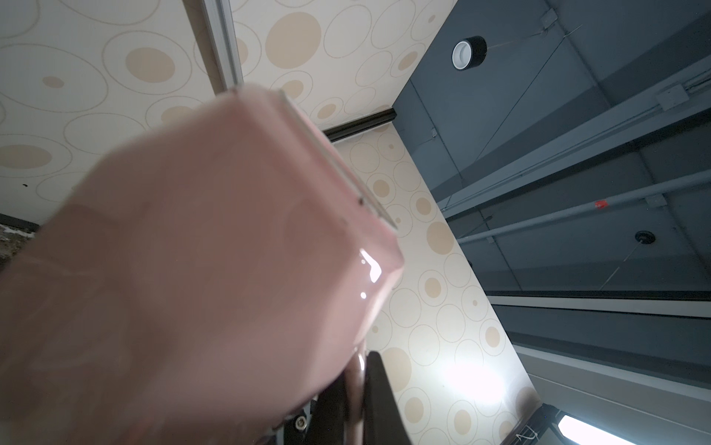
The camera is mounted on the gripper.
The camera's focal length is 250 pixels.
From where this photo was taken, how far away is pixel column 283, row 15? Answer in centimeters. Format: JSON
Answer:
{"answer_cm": 38.6}
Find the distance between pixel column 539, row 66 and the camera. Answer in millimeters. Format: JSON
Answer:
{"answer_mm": 1957}
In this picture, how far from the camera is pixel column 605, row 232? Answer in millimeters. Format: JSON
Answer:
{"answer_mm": 2016}
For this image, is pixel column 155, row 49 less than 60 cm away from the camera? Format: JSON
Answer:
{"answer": true}
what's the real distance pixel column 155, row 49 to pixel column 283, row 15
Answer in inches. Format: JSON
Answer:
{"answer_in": 7.4}
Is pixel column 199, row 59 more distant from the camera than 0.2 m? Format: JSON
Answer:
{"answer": true}
